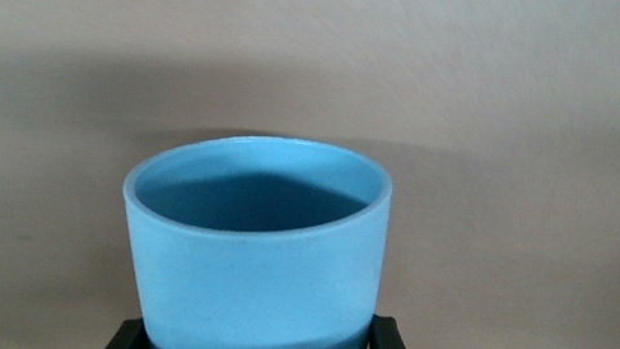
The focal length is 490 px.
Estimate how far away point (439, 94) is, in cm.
20.9
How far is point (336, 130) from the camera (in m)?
0.213
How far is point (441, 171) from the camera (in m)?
0.217
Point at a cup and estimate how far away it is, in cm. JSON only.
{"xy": [251, 343], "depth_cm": 12.3}
